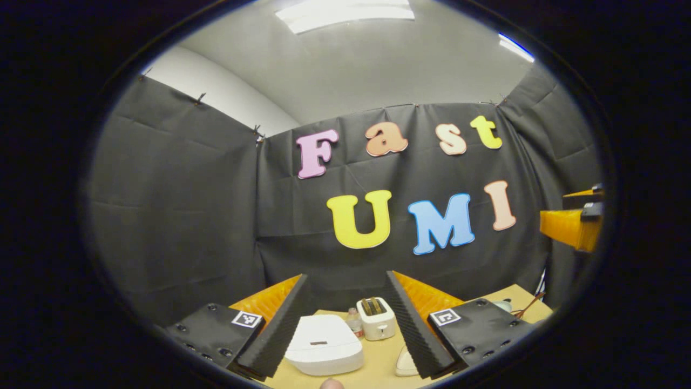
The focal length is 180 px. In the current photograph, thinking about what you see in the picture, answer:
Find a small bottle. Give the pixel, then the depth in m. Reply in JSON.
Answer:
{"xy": [354, 321], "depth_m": 0.556}

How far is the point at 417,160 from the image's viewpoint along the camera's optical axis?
0.941 meters

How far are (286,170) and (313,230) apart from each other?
53.1 centimetres

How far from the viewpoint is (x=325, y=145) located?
112.8 cm

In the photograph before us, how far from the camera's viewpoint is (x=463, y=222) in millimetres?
805

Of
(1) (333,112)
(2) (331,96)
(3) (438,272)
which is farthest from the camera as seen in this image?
(1) (333,112)

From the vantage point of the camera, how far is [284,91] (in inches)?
83.93

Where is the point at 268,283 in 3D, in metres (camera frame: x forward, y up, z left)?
(1.006, -0.704, 0.565)

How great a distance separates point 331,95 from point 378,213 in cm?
250.0

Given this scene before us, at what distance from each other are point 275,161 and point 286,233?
2.033 ft

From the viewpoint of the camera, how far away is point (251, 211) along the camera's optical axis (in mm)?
1090

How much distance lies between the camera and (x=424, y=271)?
827mm

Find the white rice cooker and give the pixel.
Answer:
(324,343)

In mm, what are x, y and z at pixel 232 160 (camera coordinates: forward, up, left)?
(993, 290, 799)

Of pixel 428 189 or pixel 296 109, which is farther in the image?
pixel 296 109

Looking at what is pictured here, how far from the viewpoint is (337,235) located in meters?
0.963

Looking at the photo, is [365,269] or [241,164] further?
[241,164]

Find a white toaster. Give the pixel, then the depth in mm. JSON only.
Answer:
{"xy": [376, 319], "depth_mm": 542}

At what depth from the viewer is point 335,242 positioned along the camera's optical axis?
37.89 inches

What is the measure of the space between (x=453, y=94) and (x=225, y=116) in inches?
131.46
